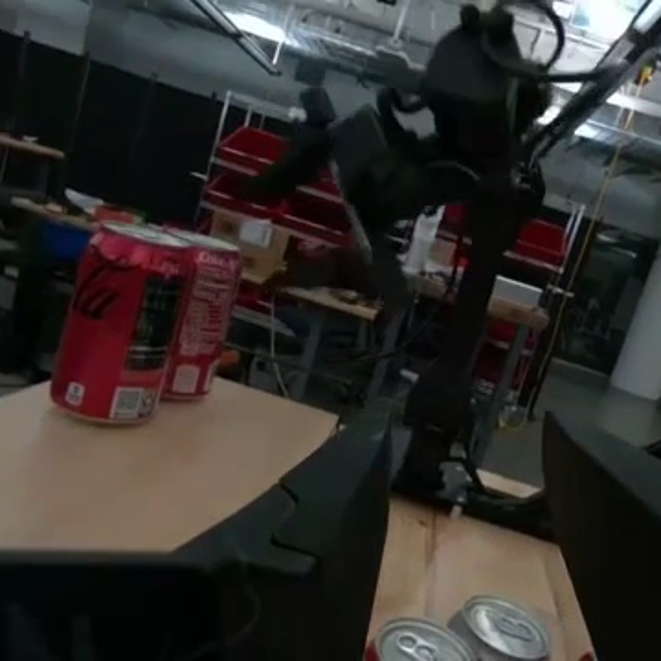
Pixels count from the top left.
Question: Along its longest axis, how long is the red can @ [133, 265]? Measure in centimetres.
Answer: 12.8

